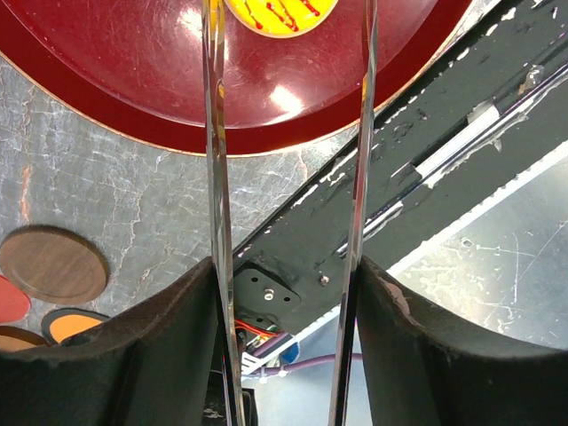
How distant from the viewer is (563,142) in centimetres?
28.6

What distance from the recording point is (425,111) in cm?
27.2

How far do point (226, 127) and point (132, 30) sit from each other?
8.1cm

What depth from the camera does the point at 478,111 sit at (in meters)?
0.27

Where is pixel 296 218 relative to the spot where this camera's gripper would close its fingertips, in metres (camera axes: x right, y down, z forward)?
(0.010, -0.014, 0.173)

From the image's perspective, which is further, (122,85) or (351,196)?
(351,196)

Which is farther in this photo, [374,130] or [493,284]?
[493,284]

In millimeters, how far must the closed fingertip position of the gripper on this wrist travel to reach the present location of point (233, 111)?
148

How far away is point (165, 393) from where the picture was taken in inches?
3.28

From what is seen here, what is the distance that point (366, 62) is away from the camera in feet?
0.80

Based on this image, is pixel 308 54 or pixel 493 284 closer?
pixel 308 54

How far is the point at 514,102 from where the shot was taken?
0.27m

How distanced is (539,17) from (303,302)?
0.29 meters

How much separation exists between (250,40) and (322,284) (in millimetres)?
219

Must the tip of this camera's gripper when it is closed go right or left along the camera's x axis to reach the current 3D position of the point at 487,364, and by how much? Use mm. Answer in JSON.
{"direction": "right", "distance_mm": 25}

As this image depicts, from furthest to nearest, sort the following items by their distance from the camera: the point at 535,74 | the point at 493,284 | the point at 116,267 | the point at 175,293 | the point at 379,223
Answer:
1. the point at 493,284
2. the point at 116,267
3. the point at 379,223
4. the point at 535,74
5. the point at 175,293

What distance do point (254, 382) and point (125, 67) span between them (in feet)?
1.21

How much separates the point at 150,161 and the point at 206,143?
0.182 feet

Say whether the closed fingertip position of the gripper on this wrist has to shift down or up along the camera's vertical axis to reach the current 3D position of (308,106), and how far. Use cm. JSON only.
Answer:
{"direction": "up", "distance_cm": 9.2}

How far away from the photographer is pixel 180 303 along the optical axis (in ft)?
0.32

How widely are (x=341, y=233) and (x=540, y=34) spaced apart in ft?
0.65

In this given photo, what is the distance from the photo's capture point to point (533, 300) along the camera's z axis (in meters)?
0.39

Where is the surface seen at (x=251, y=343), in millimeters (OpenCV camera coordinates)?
(-35, 142, 417)

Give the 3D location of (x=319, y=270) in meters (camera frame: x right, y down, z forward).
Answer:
(0.033, 0.052, 0.351)

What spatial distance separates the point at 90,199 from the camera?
0.999 feet

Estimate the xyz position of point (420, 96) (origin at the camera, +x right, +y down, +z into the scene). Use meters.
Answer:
(0.095, -0.081, 0.265)

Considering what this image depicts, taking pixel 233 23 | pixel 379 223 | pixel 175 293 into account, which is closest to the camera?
pixel 175 293
